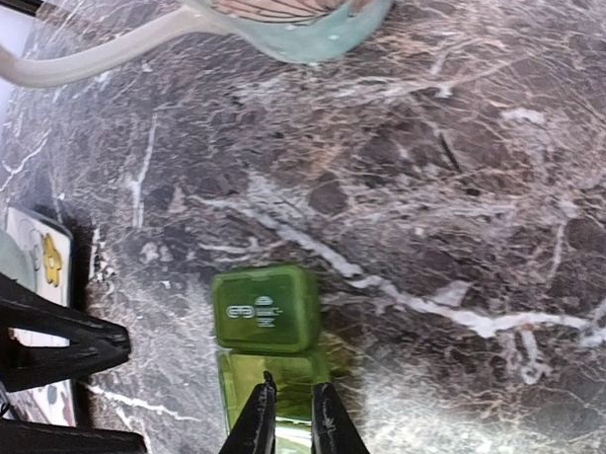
> Range to pixel (71, 384), in cm? Tell me briefly.
20.4 cm.
> How far is pixel (250, 124) from me, looking through this camera, in cm? Tell me briefly.
15.0 cm.
> What is the true 3D distance from pixel (71, 384) to pixel (125, 419), in cm? Tell me briefly.
5.8 cm
> At what distance from the camera does pixel (568, 185) appear, in cm? Tell me briefly.
Approximately 9.0 cm.
> Of pixel (174, 142) and pixel (506, 300), which lies nearer to the camera? Tell me briefly.
Going with pixel (506, 300).
> Looking at this photo, is pixel (125, 419) farther from the camera than pixel (416, 425)?
yes
